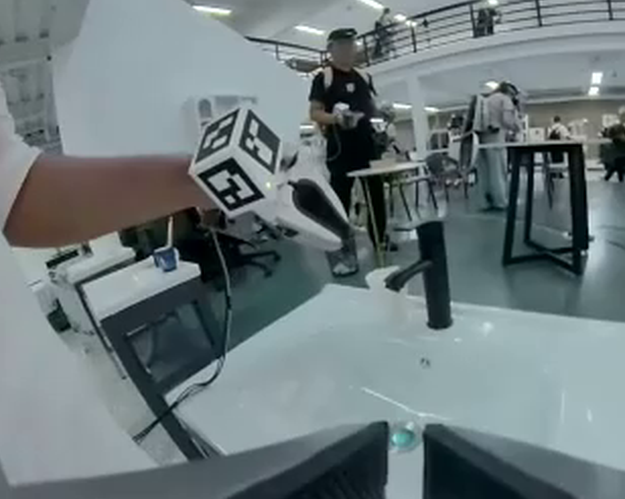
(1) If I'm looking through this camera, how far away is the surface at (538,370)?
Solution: About 0.295 meters.
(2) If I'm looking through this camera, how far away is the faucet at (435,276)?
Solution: About 0.421 meters.
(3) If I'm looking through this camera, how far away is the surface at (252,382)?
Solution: About 0.457 meters.
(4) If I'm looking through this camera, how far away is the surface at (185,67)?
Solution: About 3.216 meters.
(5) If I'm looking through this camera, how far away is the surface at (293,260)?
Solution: About 2.649 meters.
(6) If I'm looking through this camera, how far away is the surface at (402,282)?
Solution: About 0.392 meters.
